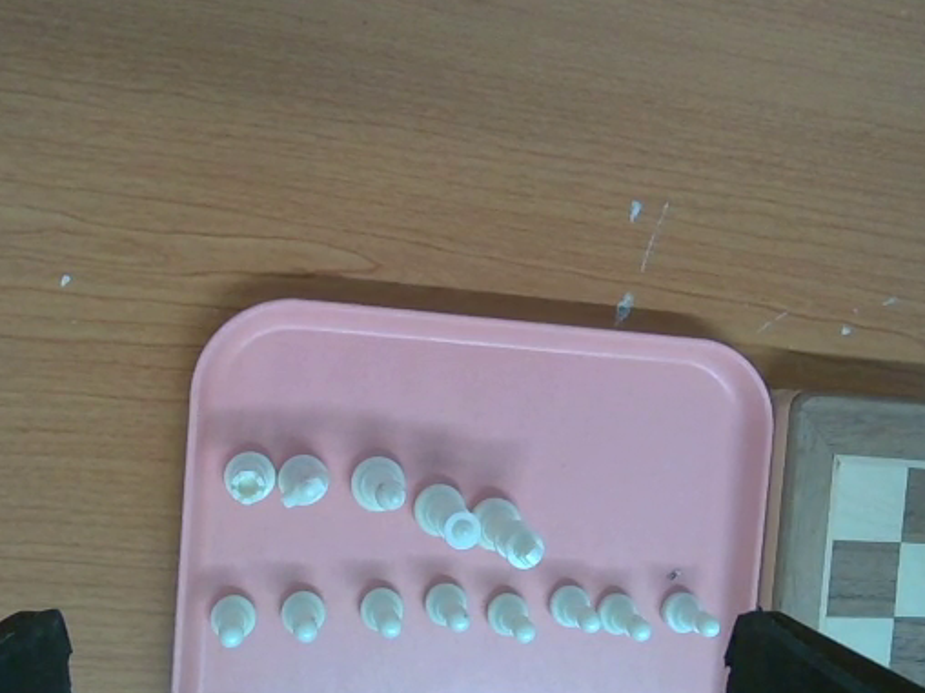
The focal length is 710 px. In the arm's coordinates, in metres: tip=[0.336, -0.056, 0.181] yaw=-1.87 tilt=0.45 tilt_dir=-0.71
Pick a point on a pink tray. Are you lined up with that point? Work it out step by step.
Pink tray: pixel (625, 441)
Going straight down, the gripper lands at: (313, 487)
Offset right in the picture ≈ 0.122 m
Offset up in the picture ≈ 0.014 m
Picture right, in the arm's axes = (cos(yaw), sin(yaw)) = (cos(-1.87), sin(-1.87)) = (-0.295, -0.956)
Picture up, in the arm's axes = (-sin(yaw), cos(yaw)) = (0.956, -0.295)
Move = offset right × picture right + offset up × picture up = 0.122 × (-0.295, -0.956) + 0.014 × (0.956, -0.295) = (-0.023, -0.121) m
Goal = tip + move = (0.336, -0.056) + (-0.023, -0.121) = (0.313, -0.177) m
Length of the move = √((-0.023)² + (-0.121)²) = 0.123 m
Lined up (within 0.02 m)? 0.123 ≥ 0.02, so no
